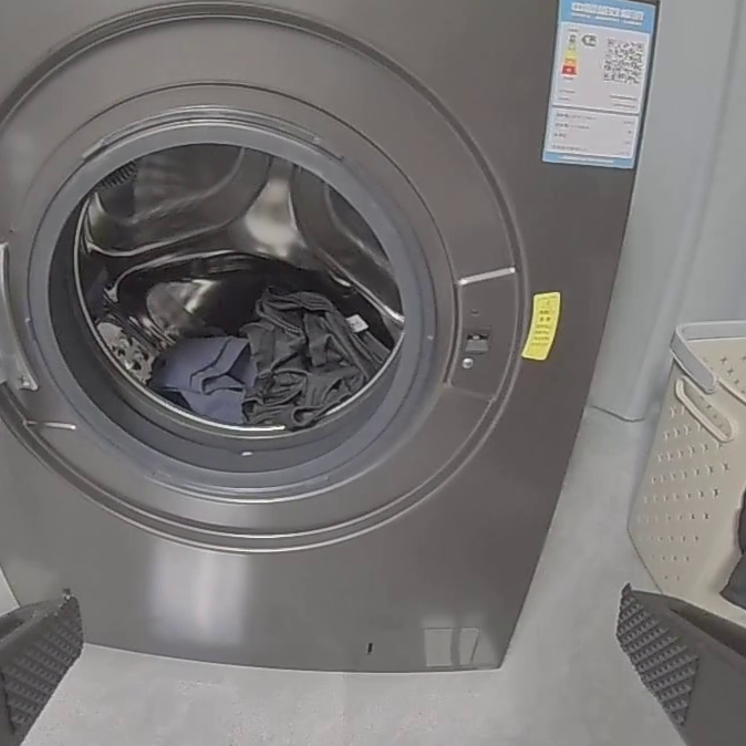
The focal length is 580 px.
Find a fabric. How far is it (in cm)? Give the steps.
Location: (209, 372)
Edge pixels: (158, 361), (250, 384)
Apparent size = √((250 - 158)² + (384 - 361)²) = 95 px
Real size ≈ 10.7 cm
Distance = focal length · real size / apparent size = 580 · 10.7 / 95 = 65.3 cm
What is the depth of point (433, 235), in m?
0.394
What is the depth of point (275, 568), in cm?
53.2
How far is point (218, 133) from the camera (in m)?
0.363
